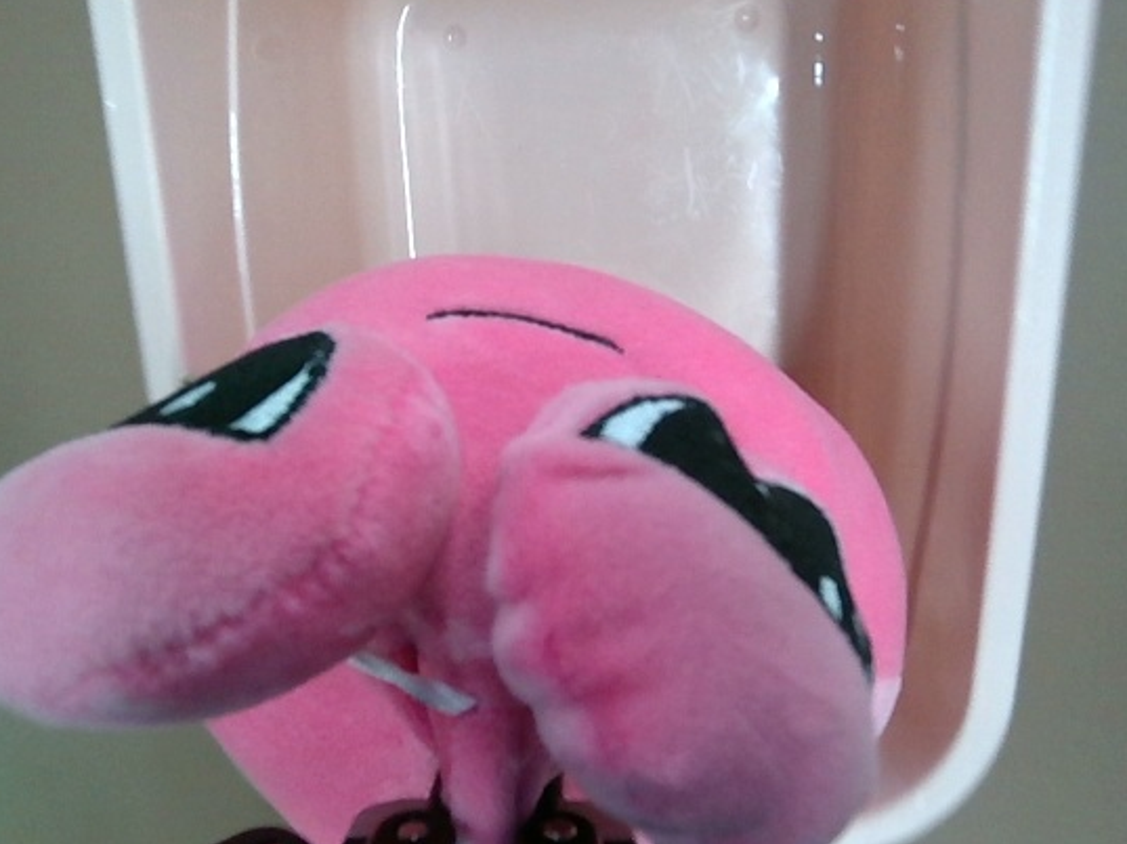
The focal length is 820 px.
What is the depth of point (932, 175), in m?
0.253
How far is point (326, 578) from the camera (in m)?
0.091
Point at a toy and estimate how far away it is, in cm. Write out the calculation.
Pixel: (502, 528)
Edge pixels: (148, 407), (873, 773)
Size in pixels = √((873 - 148)² + (773 - 407)²) = 812 px
True size ≈ 9.7 cm
Depth = focal length · true size / size in pixels = 820 · 9.7 / 812 = 9.8 cm
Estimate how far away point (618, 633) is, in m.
0.090
